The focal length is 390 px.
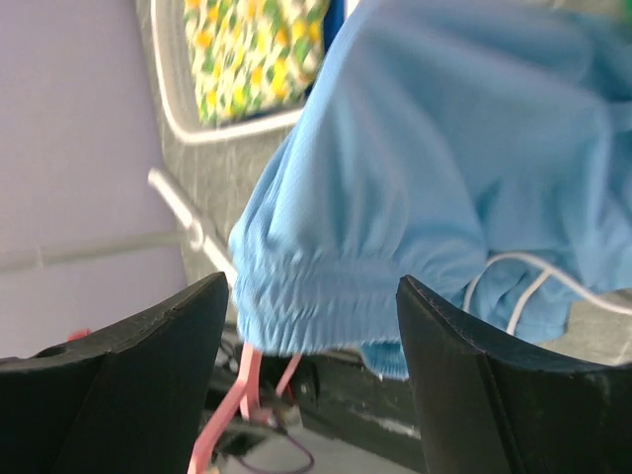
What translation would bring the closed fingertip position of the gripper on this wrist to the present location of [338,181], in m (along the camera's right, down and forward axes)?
(0.012, -0.044, 0.033)

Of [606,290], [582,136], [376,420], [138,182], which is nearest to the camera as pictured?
[582,136]

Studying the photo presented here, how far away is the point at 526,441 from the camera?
0.057m

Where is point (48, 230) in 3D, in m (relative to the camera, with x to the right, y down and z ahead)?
(-0.476, -0.008, 0.665)

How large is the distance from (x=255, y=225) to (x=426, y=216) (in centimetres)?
11.3

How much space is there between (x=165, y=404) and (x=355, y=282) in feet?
0.394

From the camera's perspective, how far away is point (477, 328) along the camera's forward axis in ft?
0.298

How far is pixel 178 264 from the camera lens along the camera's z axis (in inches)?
32.36

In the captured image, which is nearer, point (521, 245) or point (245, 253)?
point (245, 253)

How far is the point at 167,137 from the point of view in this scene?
75.0cm

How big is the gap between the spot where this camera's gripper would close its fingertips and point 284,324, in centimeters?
4.0

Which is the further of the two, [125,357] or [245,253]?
[245,253]

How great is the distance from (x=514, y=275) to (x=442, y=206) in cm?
13.4

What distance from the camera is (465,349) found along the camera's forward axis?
7.8cm

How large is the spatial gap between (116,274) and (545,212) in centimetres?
72.6

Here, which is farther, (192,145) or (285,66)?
(192,145)

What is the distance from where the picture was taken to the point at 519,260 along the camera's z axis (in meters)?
0.318

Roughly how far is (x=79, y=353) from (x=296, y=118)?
33.1 cm

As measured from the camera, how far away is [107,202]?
2.398 feet

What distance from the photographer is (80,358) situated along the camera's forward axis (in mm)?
68

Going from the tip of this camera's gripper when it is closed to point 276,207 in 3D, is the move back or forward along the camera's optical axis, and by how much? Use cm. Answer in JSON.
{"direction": "forward", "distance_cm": 2.2}

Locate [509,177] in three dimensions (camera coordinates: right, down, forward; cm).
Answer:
(13.4, -4.2, 27.9)

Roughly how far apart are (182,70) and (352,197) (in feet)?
1.559

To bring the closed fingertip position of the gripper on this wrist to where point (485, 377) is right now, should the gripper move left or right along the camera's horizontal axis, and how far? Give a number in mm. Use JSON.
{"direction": "right", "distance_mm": 33}

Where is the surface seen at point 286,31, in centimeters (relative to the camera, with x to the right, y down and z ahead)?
(-3.7, -20.6, 39.0)

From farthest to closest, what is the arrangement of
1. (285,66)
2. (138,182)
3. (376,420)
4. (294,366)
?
(138,182)
(294,366)
(376,420)
(285,66)

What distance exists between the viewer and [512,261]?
1.055 ft
